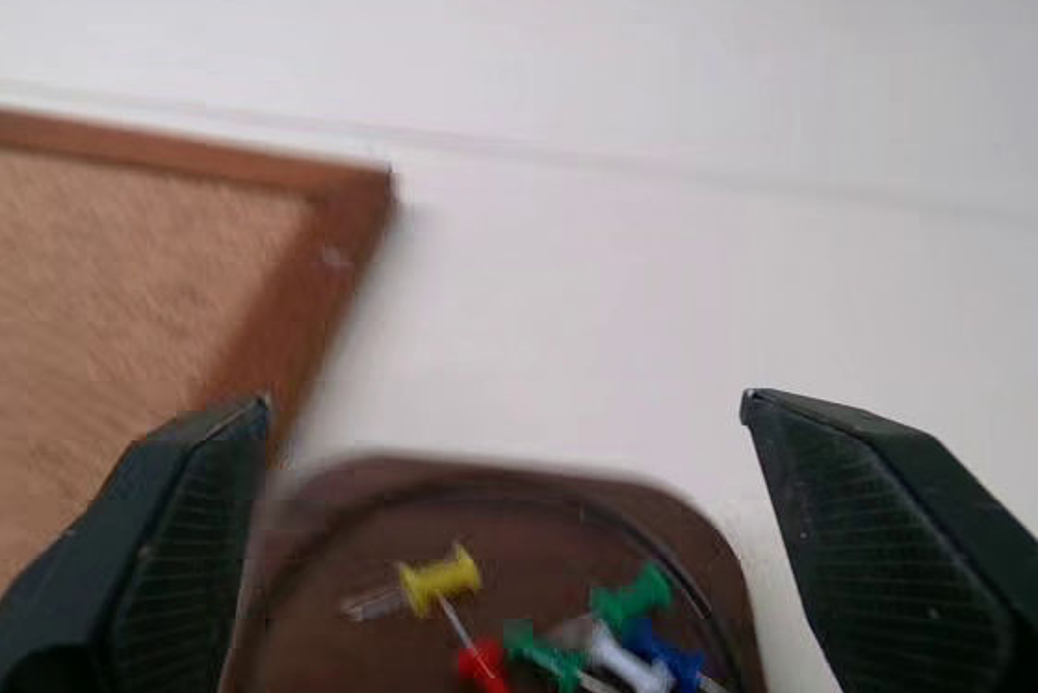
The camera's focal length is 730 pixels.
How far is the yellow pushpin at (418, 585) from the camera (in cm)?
13.7
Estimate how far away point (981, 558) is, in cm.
6.2
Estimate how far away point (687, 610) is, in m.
0.139
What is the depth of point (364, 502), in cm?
14.9
